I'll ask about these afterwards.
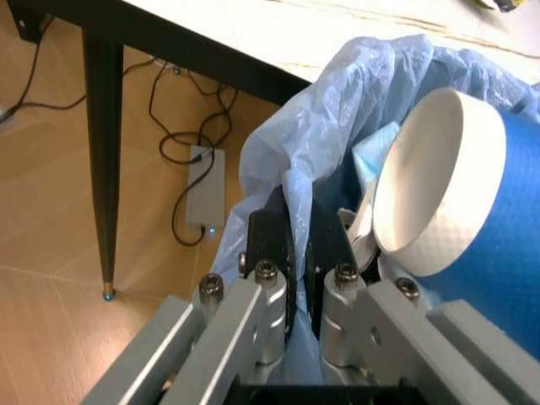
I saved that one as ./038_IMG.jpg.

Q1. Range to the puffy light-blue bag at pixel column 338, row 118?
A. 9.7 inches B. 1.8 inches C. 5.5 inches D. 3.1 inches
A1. C

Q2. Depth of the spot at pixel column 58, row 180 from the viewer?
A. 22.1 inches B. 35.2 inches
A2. B

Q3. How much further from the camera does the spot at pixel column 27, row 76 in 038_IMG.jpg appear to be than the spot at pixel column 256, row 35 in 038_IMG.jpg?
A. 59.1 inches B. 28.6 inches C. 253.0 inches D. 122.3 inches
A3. B

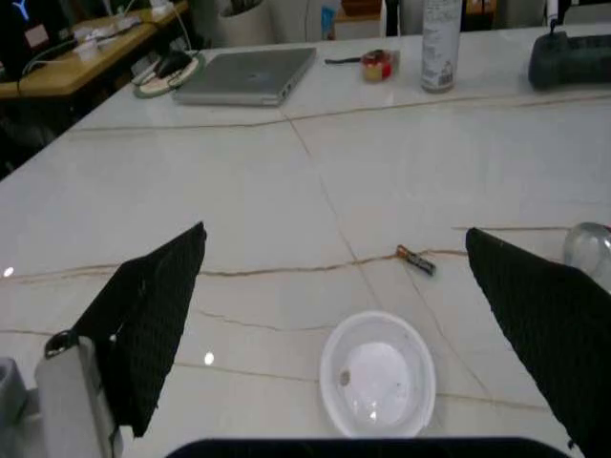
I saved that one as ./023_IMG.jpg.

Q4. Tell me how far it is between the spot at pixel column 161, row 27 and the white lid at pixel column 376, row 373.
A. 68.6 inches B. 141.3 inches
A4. A

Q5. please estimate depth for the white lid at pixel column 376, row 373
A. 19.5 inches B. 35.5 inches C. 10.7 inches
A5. C

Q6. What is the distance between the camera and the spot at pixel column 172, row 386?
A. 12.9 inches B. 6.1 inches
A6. A

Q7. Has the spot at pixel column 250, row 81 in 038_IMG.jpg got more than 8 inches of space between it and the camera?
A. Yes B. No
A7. A

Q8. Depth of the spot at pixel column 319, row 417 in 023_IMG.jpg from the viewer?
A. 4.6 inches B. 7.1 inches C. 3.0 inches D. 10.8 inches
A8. D

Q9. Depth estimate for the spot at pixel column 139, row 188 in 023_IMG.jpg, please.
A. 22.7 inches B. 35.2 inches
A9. A

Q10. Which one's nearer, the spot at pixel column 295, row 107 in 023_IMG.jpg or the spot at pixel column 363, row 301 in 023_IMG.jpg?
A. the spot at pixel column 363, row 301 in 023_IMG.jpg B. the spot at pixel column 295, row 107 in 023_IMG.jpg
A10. A

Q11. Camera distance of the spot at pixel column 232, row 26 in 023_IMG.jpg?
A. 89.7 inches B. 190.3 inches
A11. A

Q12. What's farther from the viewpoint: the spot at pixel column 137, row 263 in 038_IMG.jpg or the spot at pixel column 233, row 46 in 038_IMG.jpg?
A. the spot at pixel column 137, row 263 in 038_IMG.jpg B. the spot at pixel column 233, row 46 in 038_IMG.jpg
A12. A

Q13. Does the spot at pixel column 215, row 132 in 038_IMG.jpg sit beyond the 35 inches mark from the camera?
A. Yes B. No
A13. A

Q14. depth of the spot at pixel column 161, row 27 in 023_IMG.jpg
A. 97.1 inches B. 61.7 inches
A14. B

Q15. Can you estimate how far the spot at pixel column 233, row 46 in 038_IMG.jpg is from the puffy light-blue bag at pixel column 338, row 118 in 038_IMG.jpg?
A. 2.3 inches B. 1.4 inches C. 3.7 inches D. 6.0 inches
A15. D

